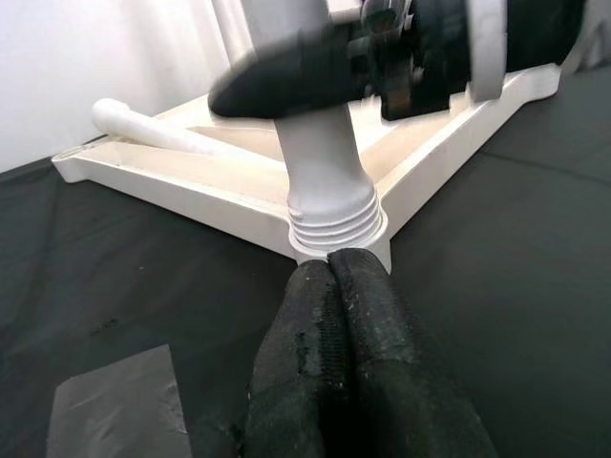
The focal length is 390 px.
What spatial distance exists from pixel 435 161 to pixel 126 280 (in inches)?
8.26

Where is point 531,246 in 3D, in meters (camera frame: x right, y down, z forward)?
(0.118, 0.009, 0.203)

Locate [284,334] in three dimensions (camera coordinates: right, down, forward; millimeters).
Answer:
(-4, 17, 63)

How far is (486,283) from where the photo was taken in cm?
18.6

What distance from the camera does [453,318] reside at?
171 millimetres

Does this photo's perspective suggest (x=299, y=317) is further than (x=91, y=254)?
No

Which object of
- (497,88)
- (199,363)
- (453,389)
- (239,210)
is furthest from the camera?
(239,210)

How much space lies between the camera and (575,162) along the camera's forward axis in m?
0.265

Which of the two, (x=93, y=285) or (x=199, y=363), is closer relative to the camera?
(x=199, y=363)

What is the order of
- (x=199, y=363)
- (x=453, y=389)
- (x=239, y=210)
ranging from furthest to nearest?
(x=239, y=210), (x=199, y=363), (x=453, y=389)

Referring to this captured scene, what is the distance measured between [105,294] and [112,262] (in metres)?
0.038

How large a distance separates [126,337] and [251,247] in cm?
8.5

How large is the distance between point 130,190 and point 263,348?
32.0 cm

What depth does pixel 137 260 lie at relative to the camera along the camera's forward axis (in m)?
0.268

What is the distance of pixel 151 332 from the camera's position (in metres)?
0.200

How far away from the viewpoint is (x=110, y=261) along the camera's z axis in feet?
0.899

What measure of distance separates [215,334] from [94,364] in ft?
0.196

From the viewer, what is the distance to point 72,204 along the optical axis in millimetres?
385

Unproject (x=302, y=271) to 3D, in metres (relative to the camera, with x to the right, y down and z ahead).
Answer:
(-0.001, 0.009, 0.084)

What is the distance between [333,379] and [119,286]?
0.223 m

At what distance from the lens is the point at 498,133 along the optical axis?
32.6 centimetres

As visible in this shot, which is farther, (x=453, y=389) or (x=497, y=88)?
(x=497, y=88)

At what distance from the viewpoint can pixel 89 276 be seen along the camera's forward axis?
0.264 metres
